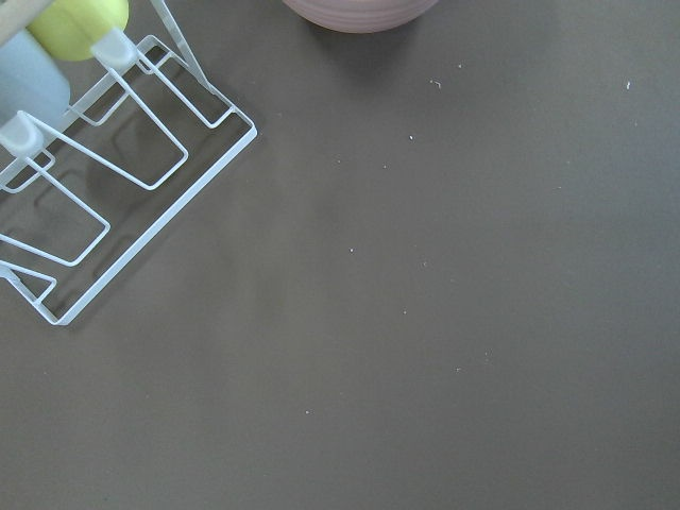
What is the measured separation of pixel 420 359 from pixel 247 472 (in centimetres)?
15.8

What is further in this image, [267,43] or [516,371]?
[267,43]

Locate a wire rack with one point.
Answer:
[97,181]

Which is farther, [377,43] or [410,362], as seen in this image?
[377,43]

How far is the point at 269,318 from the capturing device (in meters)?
0.397

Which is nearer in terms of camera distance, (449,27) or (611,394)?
(611,394)

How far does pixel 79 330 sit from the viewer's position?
0.397 m

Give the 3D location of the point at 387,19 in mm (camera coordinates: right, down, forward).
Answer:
(36, -181, 376)

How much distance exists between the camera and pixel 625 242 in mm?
404

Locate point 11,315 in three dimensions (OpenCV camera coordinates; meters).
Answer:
(-0.268, 0.047, 0.401)

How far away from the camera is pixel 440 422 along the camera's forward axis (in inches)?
14.99

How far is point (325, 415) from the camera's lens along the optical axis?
1.256 ft

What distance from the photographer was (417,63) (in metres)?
0.436

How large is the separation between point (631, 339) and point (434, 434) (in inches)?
6.84

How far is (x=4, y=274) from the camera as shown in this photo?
0.391m

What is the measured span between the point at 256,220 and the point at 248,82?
12.6 cm

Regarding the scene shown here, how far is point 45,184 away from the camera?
0.420m

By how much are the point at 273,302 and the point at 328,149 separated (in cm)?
13.8
